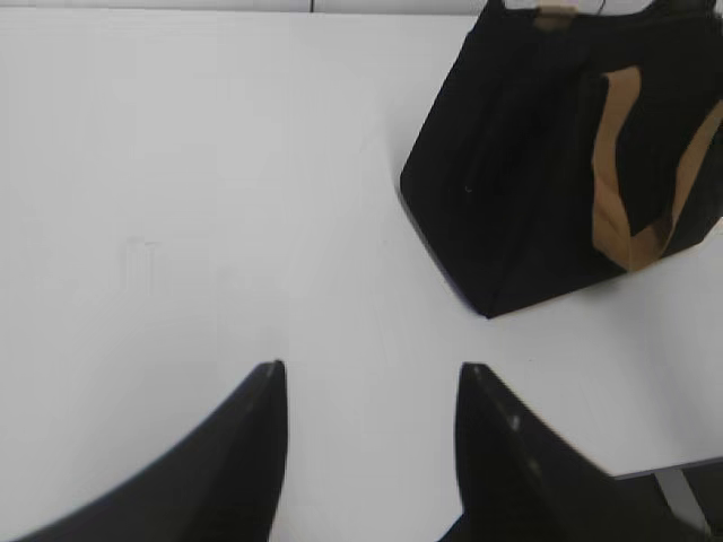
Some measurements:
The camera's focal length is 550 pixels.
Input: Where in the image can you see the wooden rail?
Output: I can't answer that: there isn't a wooden rail in the photo.
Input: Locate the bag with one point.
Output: x=531, y=168
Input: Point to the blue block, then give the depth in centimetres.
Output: I can't answer that: there isn't a blue block in the photo.
